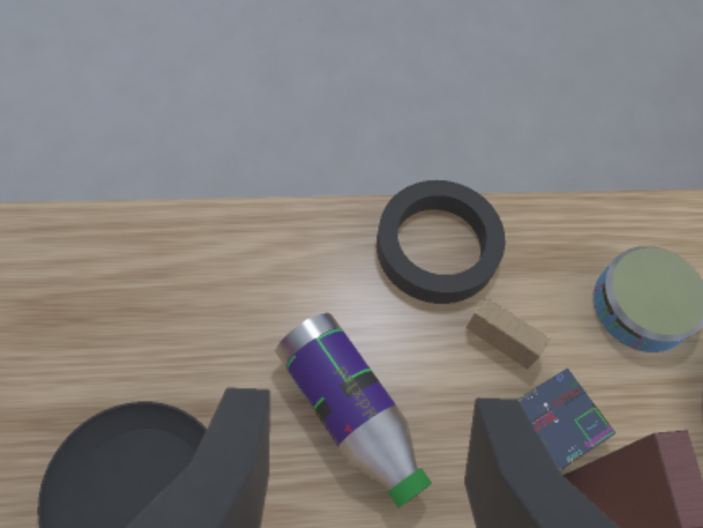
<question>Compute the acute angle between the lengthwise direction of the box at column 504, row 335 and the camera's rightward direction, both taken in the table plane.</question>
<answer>roughly 36°</answer>
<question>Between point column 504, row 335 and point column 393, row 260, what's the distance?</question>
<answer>roughly 107 millimetres</answer>
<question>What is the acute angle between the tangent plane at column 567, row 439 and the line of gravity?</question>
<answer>roughly 90°</answer>
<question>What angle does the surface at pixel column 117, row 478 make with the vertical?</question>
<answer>roughly 90°</answer>
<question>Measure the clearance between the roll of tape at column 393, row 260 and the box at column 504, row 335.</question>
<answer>roughly 14 millimetres</answer>
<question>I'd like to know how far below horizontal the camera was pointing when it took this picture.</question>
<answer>roughly 64°</answer>
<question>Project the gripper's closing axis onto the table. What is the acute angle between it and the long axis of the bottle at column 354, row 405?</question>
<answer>roughly 54°</answer>
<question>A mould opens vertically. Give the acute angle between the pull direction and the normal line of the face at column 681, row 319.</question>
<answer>roughly 0°</answer>
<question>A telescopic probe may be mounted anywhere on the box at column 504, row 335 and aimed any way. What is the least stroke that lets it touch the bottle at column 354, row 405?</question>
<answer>roughly 93 millimetres</answer>
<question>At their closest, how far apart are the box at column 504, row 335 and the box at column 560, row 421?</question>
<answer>roughly 17 millimetres</answer>
